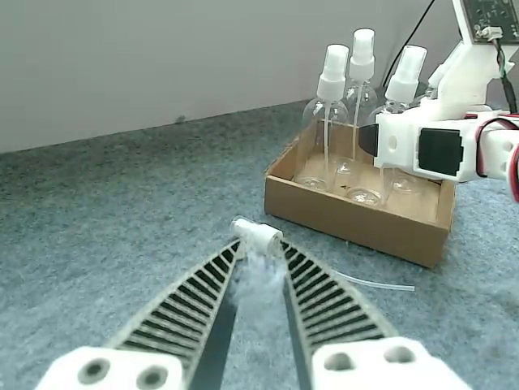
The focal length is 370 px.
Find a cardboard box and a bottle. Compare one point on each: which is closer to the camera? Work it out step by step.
Cardboard box: at (408, 227), depth ≈ 28.6 cm
Bottle: at (325, 111), depth ≈ 32.3 cm
Comparison: 28.6 < 32.3
Closer to the camera: cardboard box
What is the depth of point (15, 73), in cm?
36.8
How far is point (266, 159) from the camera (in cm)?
42.9
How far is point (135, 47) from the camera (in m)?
0.41
